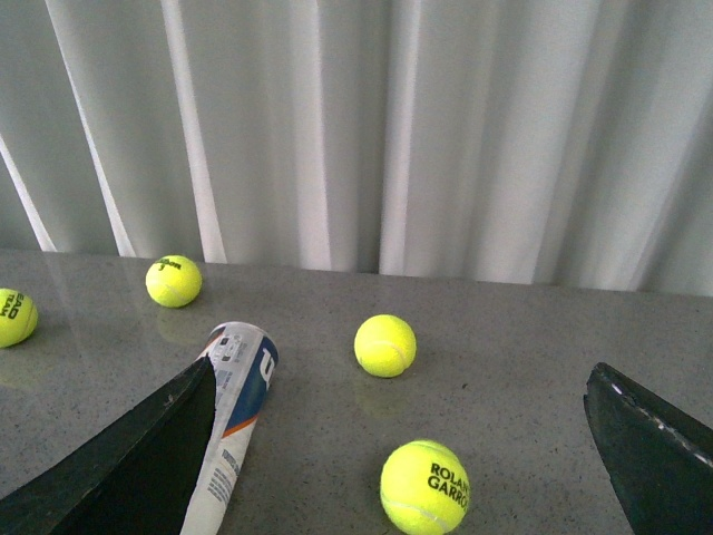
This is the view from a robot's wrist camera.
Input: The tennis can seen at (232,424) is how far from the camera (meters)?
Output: 0.36 meters.
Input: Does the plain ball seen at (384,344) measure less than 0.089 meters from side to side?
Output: Yep.
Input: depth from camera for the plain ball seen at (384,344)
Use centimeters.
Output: 45 centimeters.
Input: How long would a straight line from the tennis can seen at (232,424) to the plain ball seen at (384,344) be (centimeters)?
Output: 17 centimeters.
